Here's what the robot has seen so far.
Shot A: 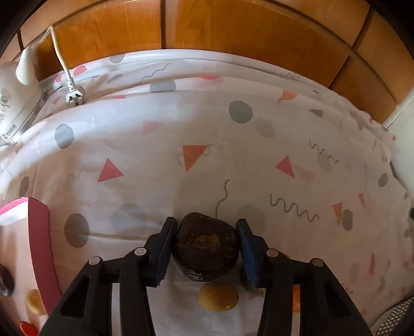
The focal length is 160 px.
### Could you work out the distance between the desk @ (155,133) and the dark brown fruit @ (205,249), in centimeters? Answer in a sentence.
From the desk @ (155,133) to the dark brown fruit @ (205,249) it is 11.9 centimetres.

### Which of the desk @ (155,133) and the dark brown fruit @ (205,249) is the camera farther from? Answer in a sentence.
Of the pair the desk @ (155,133) and the dark brown fruit @ (205,249), the one farther out is the desk.

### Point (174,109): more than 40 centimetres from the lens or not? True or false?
false

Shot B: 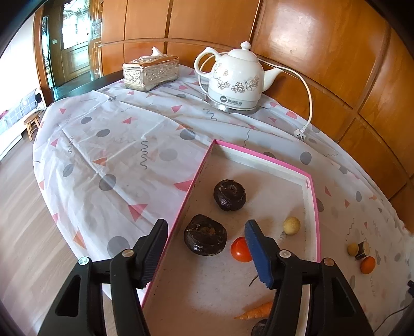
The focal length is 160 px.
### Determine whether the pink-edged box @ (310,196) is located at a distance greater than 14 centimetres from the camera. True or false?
true

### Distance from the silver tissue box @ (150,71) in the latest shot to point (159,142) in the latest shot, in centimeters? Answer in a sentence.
Point (159,142) in the latest shot and the silver tissue box @ (150,71) in the latest shot are 28.2 centimetres apart.

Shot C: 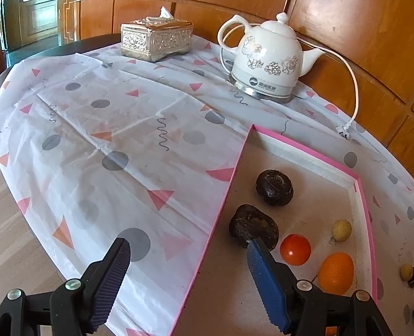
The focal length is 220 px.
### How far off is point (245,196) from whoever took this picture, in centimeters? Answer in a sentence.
By my estimate, point (245,196) is 22.3 centimetres from the camera.

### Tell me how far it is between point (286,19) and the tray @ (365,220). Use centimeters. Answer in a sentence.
Going straight from point (286,19) to the tray @ (365,220) covers 39.0 centimetres.

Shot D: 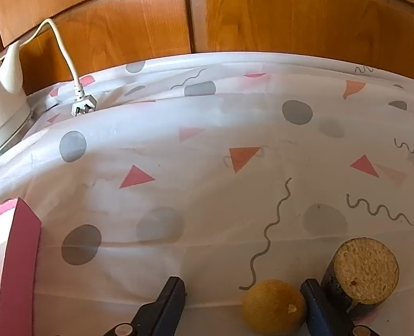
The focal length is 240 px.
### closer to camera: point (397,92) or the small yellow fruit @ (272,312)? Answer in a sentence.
Point (397,92) and the small yellow fruit @ (272,312) differ in depth, and the closer of them is the small yellow fruit @ (272,312).

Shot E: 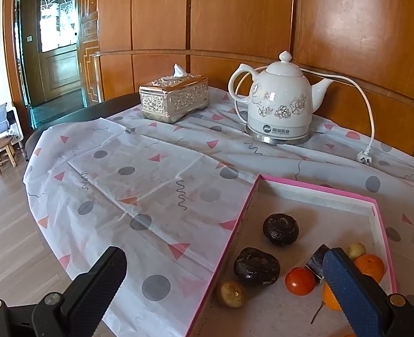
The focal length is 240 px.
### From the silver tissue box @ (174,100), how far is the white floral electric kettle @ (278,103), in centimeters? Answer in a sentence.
The real-world distance between the silver tissue box @ (174,100) and the white floral electric kettle @ (278,103) is approximately 25.5 centimetres.

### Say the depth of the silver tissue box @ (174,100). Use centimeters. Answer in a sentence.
From the lens, the silver tissue box @ (174,100) is about 56.3 centimetres away.

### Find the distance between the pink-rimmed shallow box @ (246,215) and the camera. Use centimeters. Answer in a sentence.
Seen from the camera, the pink-rimmed shallow box @ (246,215) lies at a depth of 28.2 centimetres.

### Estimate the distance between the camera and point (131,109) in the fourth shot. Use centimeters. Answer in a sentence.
The estimated depth of point (131,109) in the fourth shot from the camera is 21.7 centimetres.

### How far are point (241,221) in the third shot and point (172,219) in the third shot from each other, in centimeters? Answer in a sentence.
distance from point (241,221) in the third shot to point (172,219) in the third shot is roughly 6.1 centimetres

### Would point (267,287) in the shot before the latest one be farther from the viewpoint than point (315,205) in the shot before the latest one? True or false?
false

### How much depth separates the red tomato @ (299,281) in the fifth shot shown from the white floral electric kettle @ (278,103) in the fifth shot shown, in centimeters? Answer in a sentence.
Subtracting the depth of the red tomato @ (299,281) in the fifth shot shown from that of the white floral electric kettle @ (278,103) in the fifth shot shown gives 24.9 centimetres.

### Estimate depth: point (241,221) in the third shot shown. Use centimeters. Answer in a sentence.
The range from the camera to point (241,221) in the third shot shown is 16.8 centimetres.

